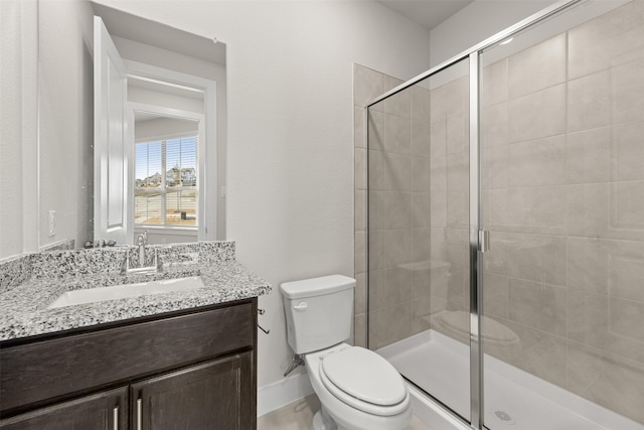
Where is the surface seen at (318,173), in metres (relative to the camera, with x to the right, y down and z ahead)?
(-0.02, -0.26, 1.80)

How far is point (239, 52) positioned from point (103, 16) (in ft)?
1.96

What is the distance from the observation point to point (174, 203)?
141cm

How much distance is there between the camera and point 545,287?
1553 mm

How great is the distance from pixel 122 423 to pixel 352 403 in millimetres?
781

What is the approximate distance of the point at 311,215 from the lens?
178cm

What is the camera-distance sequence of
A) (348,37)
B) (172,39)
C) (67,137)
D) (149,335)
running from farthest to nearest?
(348,37) > (172,39) > (67,137) > (149,335)

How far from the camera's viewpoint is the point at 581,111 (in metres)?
1.40

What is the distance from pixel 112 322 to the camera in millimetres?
788

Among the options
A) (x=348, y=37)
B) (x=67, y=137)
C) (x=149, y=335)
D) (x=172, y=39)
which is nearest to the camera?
(x=149, y=335)

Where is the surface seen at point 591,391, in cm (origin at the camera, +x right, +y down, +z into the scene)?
(138, 91, 145)

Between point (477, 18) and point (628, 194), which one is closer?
point (628, 194)

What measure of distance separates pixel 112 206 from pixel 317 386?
125 centimetres

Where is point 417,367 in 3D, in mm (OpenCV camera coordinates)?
(606, 969, 1800)

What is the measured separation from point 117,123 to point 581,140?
2.24 metres

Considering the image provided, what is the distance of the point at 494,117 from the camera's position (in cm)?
150

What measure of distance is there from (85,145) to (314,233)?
3.95ft

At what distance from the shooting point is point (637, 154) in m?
1.27

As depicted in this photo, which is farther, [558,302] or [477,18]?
[477,18]

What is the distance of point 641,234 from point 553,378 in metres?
0.87

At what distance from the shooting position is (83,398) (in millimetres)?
757

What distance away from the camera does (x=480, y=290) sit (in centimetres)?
144

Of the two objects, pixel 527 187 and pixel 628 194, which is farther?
pixel 527 187
